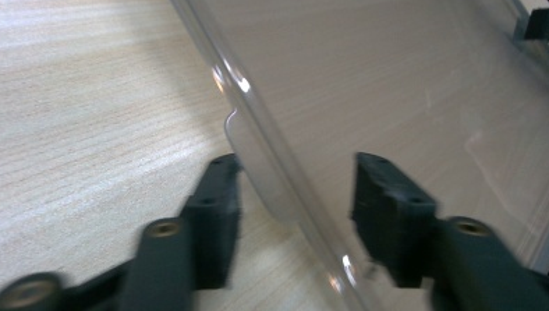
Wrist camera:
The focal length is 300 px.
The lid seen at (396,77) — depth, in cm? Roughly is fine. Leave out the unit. 19
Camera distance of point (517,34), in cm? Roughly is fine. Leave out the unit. 31
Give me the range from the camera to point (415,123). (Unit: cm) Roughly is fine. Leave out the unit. 18
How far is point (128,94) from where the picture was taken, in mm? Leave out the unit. 112
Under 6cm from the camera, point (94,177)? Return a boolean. False
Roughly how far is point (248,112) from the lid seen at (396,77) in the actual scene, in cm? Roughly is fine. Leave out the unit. 12
